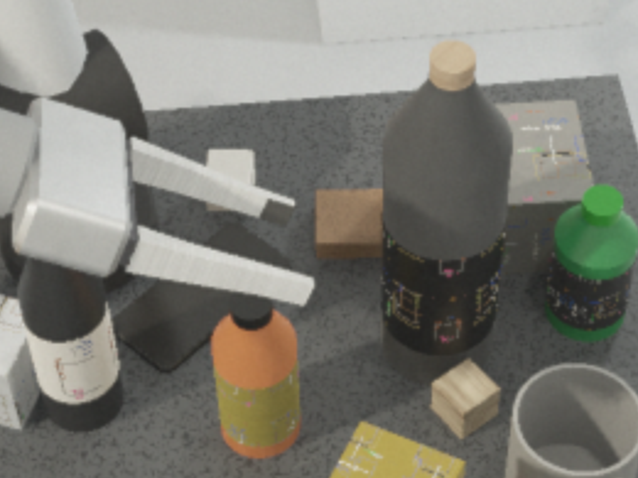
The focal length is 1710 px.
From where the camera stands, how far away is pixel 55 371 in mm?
1224

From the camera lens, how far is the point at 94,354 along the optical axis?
3.999 ft

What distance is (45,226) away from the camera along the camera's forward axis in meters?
0.860

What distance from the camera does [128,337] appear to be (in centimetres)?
132.9

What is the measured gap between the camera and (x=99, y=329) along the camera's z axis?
1207mm

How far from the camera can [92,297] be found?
1182 mm

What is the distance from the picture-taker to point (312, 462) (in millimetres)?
1264

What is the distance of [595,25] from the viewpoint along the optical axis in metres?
2.725
